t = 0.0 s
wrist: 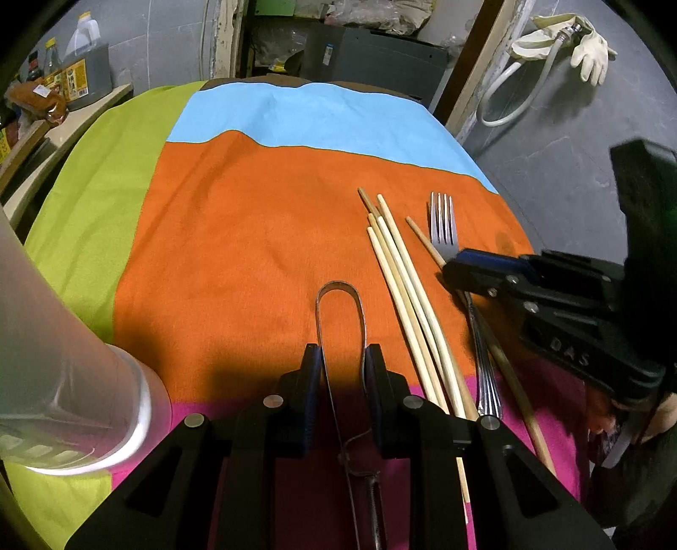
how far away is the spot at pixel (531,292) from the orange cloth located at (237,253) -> ~6.1 inches
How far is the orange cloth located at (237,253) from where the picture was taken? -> The orange cloth located at (237,253) sits about 5.3 inches away.
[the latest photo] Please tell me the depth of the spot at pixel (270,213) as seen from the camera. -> Looks like 6.1 inches.
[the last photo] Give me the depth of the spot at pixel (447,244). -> 7.1 inches.
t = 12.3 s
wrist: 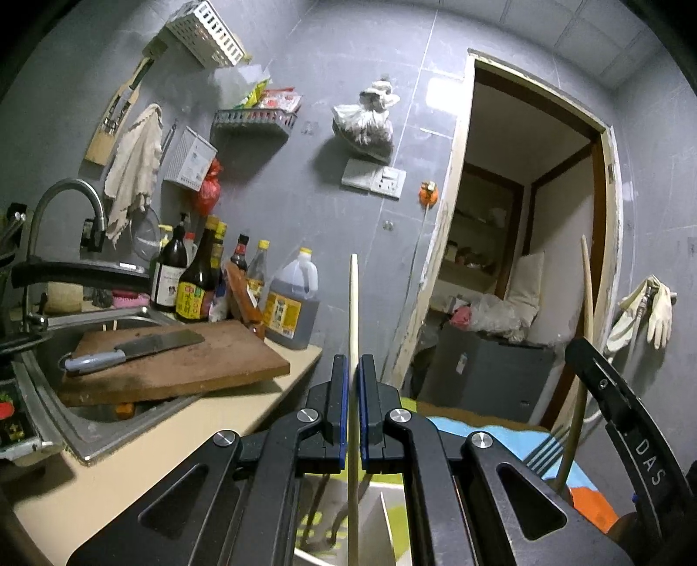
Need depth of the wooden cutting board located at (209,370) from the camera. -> The wooden cutting board located at (209,370) sits about 13.3 inches away.
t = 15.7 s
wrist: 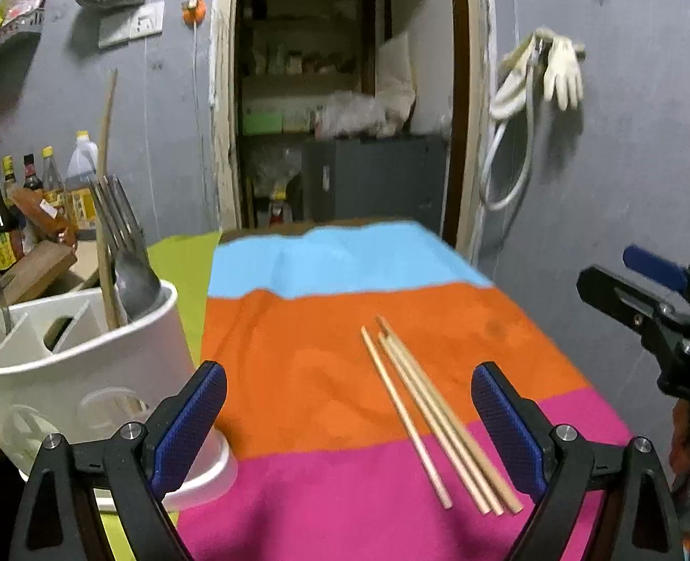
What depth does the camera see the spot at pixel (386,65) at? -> It's about 57.0 inches away.
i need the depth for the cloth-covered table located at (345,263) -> Roughly 16.2 inches.
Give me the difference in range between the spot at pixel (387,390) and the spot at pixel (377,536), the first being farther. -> 4.2 inches more distance.
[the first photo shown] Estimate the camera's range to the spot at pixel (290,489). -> The spot at pixel (290,489) sits about 3.3 inches away.
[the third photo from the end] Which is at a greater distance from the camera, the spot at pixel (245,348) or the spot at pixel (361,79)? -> It would be the spot at pixel (361,79).
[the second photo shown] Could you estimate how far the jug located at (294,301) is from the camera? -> Its depth is about 25.2 inches.
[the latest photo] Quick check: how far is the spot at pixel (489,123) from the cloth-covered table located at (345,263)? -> Around 26.8 inches, point to point.
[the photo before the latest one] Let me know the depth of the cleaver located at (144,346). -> Its depth is about 13.4 inches.
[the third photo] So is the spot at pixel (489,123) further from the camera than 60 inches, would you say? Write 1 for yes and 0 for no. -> 0
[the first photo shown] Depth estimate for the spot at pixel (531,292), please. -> About 3.9 inches from the camera.
